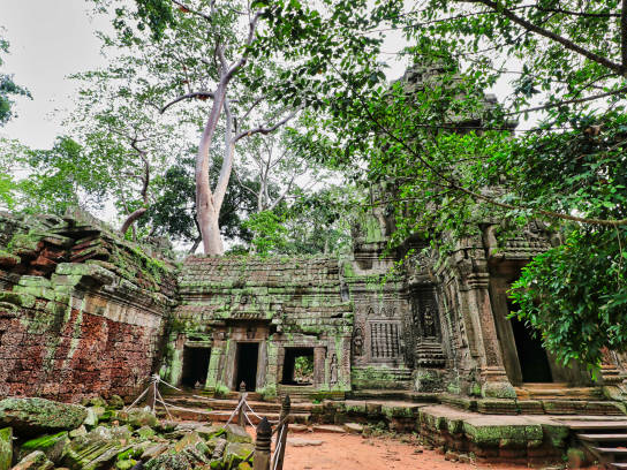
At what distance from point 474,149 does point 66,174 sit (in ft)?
75.3

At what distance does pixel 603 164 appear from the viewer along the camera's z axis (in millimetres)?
2898

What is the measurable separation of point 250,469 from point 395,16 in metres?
5.67

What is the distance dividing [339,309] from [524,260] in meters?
4.87

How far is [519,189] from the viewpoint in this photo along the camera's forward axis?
3.80 m

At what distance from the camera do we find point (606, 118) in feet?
10.3

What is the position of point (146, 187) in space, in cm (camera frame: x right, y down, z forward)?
(-915, -262, 1724)

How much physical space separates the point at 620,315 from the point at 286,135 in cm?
2138

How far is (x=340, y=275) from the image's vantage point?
10559 millimetres

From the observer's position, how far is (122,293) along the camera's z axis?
7.09m

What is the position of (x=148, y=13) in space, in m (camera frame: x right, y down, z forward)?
(-3.11, -4.17, 5.90)

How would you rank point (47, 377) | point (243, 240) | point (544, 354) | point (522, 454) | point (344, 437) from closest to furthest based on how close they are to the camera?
point (522, 454)
point (47, 377)
point (344, 437)
point (544, 354)
point (243, 240)

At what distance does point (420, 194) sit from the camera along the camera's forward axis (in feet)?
16.7

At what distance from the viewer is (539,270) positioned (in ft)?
11.7

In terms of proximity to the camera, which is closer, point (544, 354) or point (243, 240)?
point (544, 354)

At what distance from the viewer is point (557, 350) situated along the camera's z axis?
10.8 feet

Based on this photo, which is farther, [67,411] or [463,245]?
[463,245]

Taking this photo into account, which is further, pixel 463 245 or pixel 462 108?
pixel 463 245

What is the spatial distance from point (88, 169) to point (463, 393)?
21193 millimetres

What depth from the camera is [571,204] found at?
286 centimetres

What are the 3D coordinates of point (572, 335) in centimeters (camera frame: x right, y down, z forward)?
(261, 102, 315)

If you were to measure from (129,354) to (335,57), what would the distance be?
25.8 ft

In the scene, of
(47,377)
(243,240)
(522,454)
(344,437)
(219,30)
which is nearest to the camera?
(522,454)
